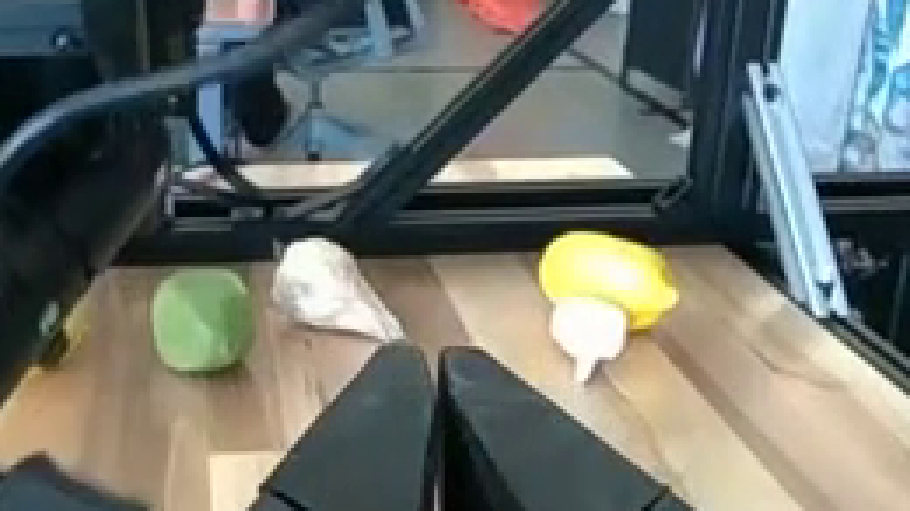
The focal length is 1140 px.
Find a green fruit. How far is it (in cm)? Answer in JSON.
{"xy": [201, 306], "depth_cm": 50.1}
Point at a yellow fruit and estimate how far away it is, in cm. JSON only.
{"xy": [596, 267], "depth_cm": 54.1}
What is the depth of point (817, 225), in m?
0.593
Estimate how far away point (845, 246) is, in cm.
67.0
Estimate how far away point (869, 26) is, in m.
2.829
